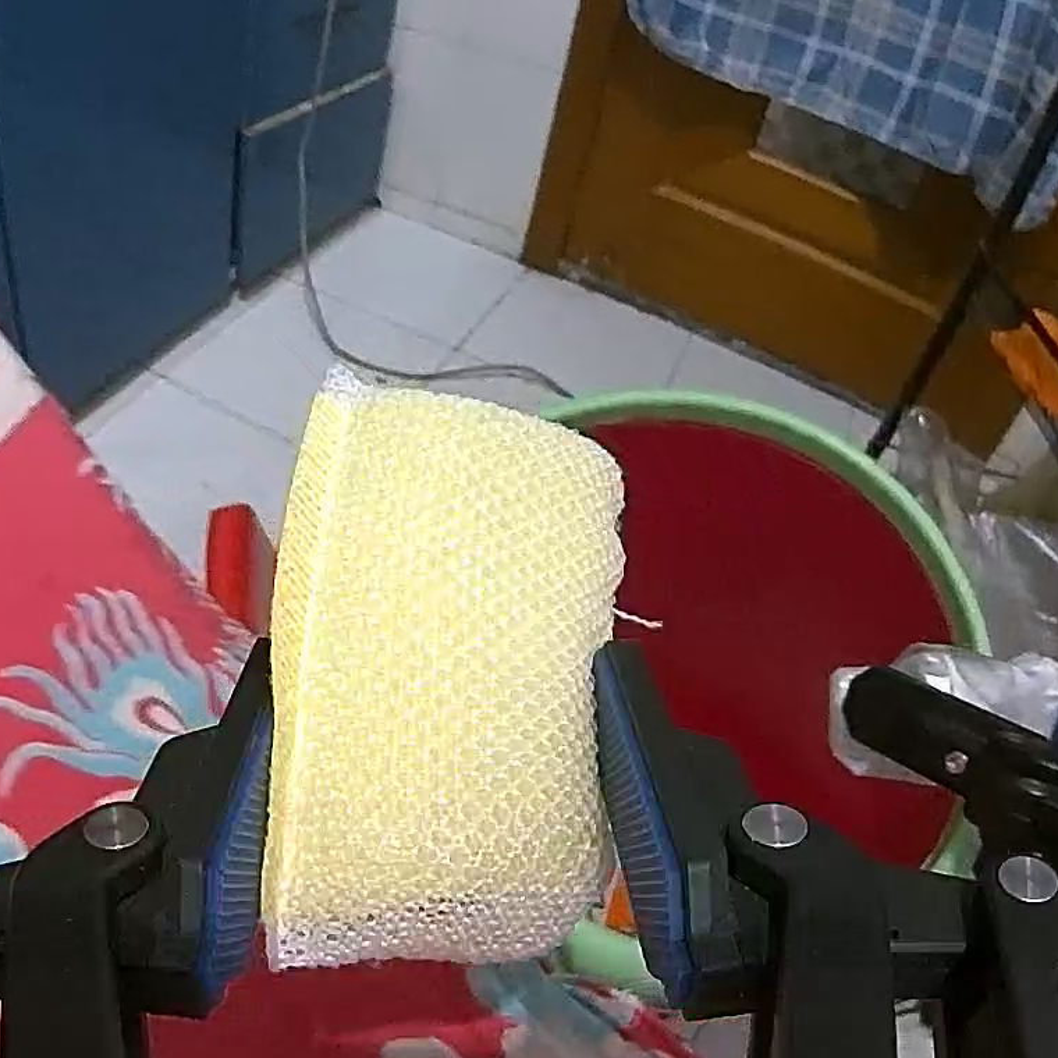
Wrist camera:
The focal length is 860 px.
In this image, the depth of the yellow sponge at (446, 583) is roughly 11.5 centimetres.
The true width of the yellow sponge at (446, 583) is 4.3 centimetres.
